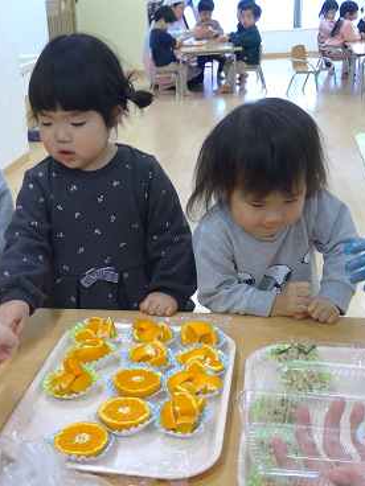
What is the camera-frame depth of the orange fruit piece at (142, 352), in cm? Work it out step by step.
Edge pixels: (129, 352), (156, 352)
Real size across the line of sight ≈ 4.9 cm
Size in the image = 156 - 129 = 27 px
Focal length ≈ 570 px
Depth = focal length × real size / size in the image = 570 × 4.9 / 27 = 103.4 cm
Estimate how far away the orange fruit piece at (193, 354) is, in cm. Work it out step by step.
Edge pixels: (176, 359), (206, 351)
Real size across the line of sight ≈ 5.7 cm
Size in the image = √((206 - 176)² + (359 - 351)²) = 31 px
Depth = focal length × real size / size in the image = 570 × 5.7 / 31 = 104.8 cm
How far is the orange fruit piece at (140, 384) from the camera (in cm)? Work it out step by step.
Edge pixels: (111, 379), (162, 384)
Real size across the line of sight ≈ 8.8 cm
Size in the image = √((162 - 111)² + (384 - 379)²) = 51 px
Depth = focal length × real size / size in the image = 570 × 8.8 / 51 = 98.4 cm
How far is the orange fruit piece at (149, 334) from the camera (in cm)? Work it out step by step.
Edge pixels: (134, 335), (163, 334)
Real size across the line of sight ≈ 5.7 cm
Size in the image = √((163 - 134)² + (335 - 334)²) = 29 px
Depth = focal length × real size / size in the image = 570 × 5.7 / 29 = 112.0 cm
